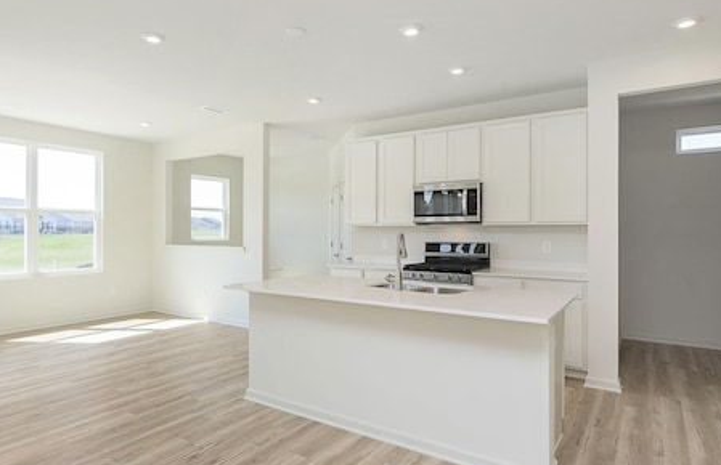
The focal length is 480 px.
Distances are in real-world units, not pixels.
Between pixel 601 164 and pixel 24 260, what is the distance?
6.46 m

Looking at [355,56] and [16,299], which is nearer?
[355,56]

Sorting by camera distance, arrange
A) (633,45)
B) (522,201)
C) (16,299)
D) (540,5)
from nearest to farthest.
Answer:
(540,5), (633,45), (522,201), (16,299)

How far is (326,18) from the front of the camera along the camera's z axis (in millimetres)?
3066

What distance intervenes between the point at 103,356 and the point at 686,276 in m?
6.31

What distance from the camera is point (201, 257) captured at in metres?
6.68

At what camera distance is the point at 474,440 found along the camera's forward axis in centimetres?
269

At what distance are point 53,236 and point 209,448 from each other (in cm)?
470

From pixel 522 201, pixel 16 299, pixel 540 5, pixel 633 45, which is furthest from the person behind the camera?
pixel 16 299

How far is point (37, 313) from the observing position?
5.75 m

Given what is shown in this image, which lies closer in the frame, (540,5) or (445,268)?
(540,5)

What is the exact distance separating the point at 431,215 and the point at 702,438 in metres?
2.80

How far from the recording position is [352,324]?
3.11 m

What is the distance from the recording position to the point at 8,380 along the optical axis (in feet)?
12.4

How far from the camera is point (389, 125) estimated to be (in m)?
5.83

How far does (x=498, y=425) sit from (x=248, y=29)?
9.52 feet

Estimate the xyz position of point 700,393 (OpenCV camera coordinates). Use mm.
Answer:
(2643, 1264, 3989)

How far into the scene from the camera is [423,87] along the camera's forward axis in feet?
15.1

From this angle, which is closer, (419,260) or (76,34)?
(76,34)

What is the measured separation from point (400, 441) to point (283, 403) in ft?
3.08

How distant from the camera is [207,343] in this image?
523 centimetres

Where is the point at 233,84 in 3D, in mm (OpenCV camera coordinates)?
(-1192, -1382, 4351)

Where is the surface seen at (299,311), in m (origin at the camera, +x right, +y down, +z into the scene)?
(-0.44, 0.56, 3.35)
